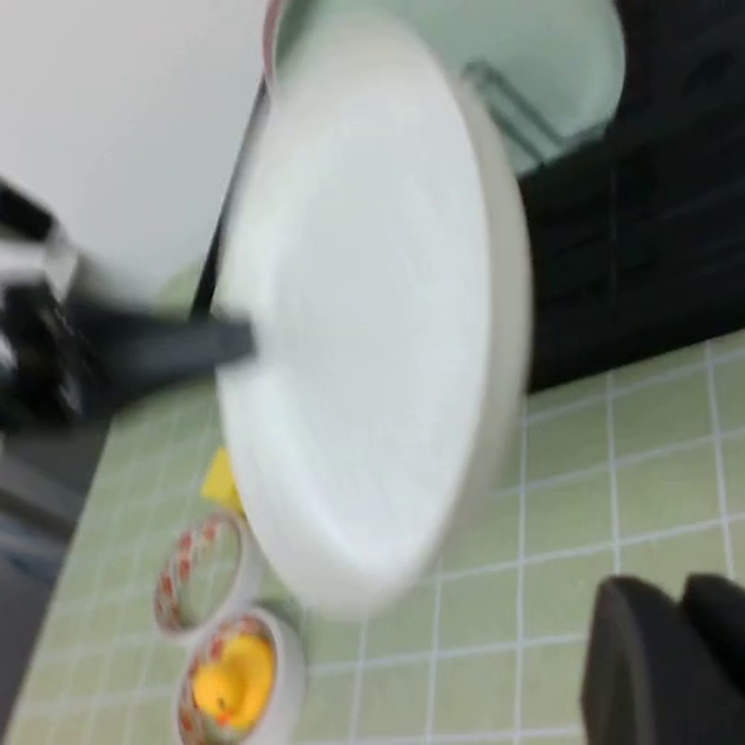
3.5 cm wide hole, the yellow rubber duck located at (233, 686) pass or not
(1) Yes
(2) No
2
